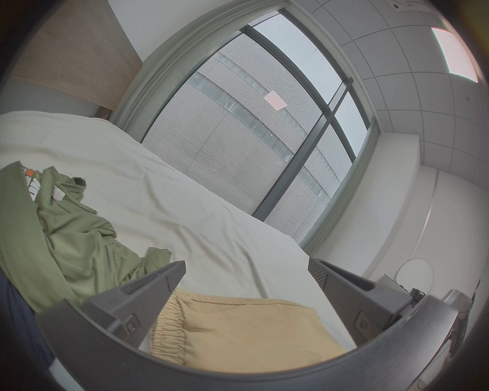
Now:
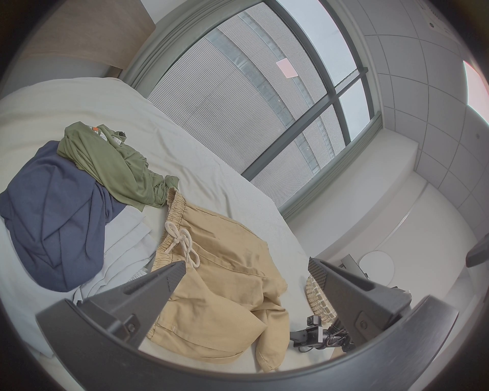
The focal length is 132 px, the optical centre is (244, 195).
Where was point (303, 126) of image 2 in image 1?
[305, 155]
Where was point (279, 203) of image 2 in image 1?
[297, 240]
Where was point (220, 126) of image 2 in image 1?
[221, 169]
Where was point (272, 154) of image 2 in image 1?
[281, 190]
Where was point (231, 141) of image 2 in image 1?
[235, 183]
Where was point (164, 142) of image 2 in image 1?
[153, 192]
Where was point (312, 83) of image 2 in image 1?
[305, 109]
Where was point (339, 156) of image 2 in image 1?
[349, 176]
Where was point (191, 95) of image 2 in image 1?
[187, 138]
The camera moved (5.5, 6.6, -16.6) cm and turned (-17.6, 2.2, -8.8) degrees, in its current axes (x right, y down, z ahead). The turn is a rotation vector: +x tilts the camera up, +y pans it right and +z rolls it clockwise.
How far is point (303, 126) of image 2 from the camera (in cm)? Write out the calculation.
Match in image 1: (305, 155)
Lens distortion: too large to triangulate
Depth by eye ≈ 140.3 cm
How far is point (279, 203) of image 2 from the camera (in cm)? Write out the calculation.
Match in image 1: (297, 240)
Lens distortion: small
Corrected for the turn = (297, 240) rotated by (17.6, -2.2, 8.8) degrees = (284, 204)
Disparity in x = 284 - 279 = 5 px, too small to triangulate
Depth by eye ≈ 209.9 cm
